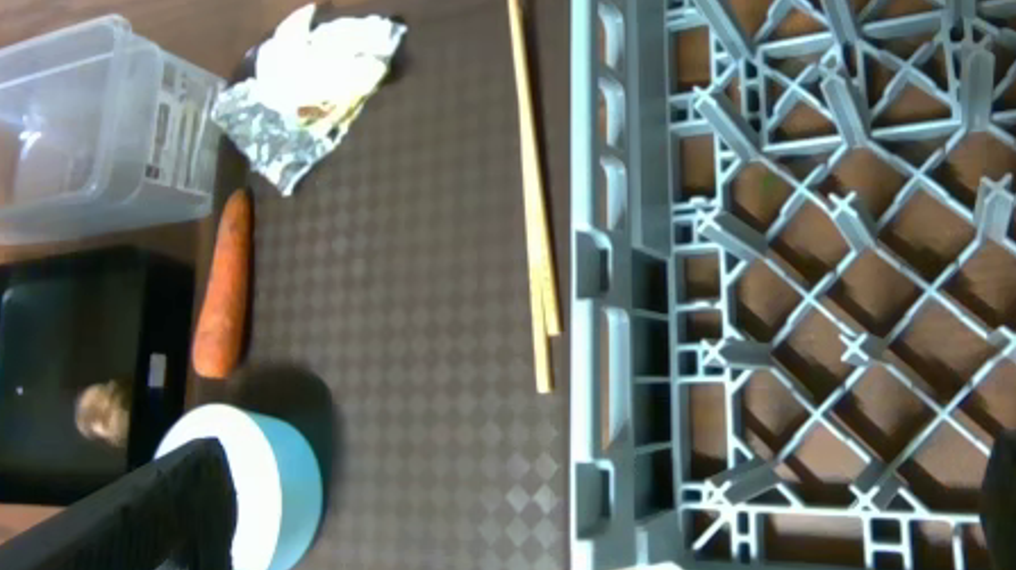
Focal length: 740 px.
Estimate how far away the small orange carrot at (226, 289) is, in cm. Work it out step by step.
Real span ≈ 13.3 cm
Edge pixels: (212, 378), (243, 192)
Apparent span = √((243 − 212)² + (378 − 192)²) = 189 px
Distance from the camera = focal length × real span / apparent span = 740 × 13.3 / 189 = 52.1 cm
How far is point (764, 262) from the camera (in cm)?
36.3
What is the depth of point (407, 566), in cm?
43.1
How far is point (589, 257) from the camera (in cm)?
32.0
